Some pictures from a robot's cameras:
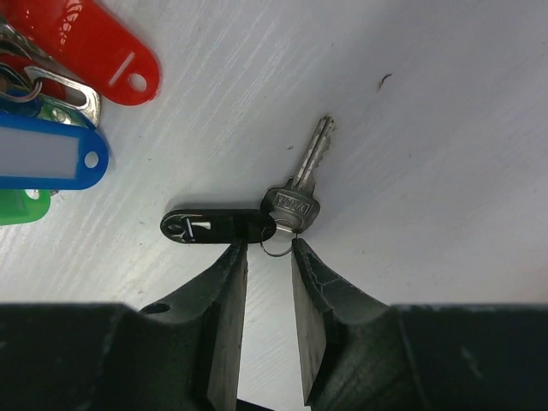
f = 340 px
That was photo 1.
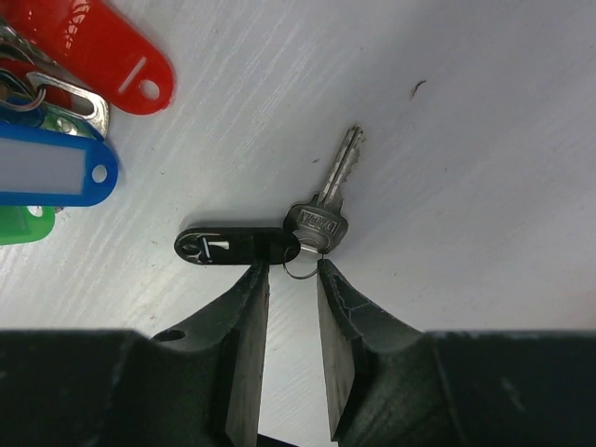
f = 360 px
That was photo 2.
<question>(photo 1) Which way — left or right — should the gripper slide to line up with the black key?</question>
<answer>Left.</answer>
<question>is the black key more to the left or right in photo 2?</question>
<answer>Left.</answer>
